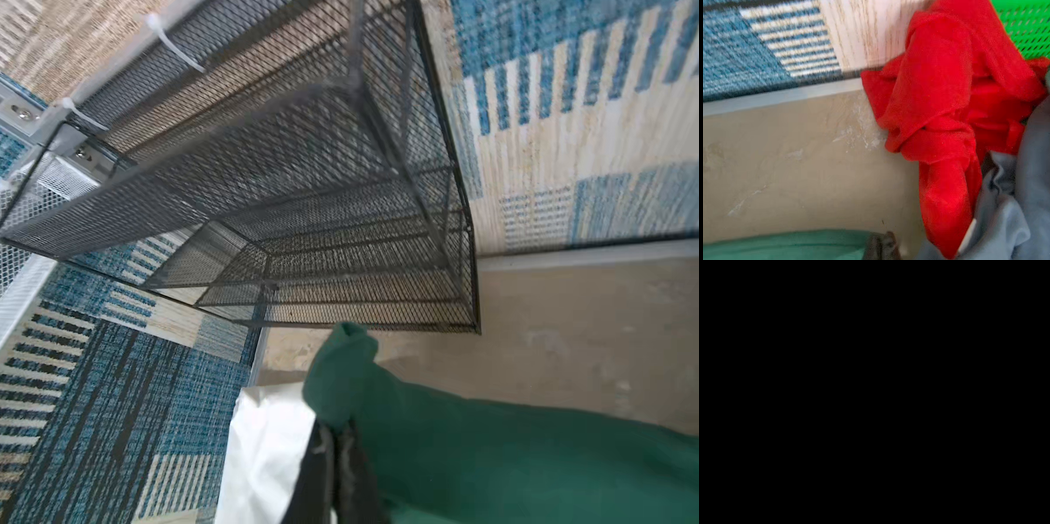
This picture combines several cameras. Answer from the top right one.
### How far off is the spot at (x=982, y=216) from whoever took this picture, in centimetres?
14.1 centimetres

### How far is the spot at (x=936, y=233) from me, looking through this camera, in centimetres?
13.8 centimetres

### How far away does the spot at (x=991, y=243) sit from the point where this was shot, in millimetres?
119 millimetres

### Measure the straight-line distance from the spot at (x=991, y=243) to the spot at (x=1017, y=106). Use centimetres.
18.4 centimetres

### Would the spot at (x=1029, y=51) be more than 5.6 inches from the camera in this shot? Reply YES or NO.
YES

